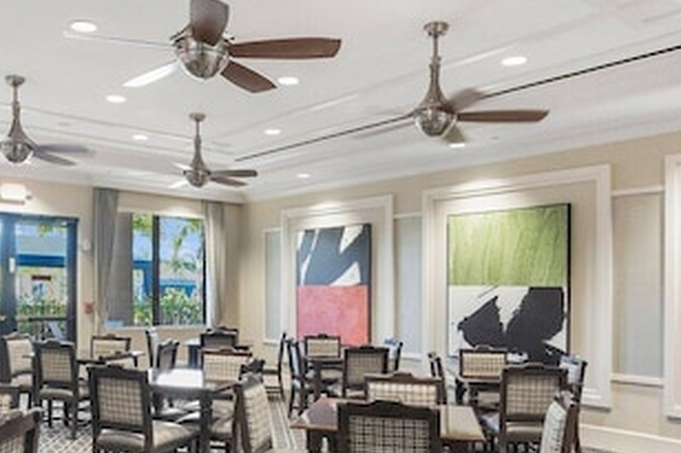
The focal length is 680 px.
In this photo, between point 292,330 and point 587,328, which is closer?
point 587,328

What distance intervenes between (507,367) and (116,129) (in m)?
4.82

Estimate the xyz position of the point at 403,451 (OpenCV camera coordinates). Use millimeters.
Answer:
(288, 1083, 3250)

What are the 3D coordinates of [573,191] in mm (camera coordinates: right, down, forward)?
(2337, -338, 7391)

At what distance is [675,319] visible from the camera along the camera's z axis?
6.44 meters

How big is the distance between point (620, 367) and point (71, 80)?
18.8 ft

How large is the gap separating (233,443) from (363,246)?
4.97 metres

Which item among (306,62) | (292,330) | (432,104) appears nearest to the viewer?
(432,104)

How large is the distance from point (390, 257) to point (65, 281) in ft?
15.2

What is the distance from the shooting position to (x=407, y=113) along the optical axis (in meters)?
6.96

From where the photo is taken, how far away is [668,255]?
6.53 metres

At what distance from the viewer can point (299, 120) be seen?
7.18 meters

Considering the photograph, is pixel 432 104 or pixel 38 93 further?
pixel 38 93

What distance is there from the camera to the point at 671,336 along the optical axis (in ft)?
21.2

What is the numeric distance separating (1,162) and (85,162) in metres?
1.06

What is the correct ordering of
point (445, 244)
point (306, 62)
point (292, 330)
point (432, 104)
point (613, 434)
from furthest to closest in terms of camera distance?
point (292, 330)
point (445, 244)
point (613, 434)
point (306, 62)
point (432, 104)

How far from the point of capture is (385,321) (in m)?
9.04

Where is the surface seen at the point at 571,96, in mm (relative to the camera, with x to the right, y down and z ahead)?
(1977, -1123, 6381)

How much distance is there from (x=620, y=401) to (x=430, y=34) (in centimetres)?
412

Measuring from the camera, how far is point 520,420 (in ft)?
17.6

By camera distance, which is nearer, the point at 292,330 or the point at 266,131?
the point at 266,131

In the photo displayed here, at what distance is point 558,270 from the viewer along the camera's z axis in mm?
7347

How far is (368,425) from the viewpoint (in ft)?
10.7
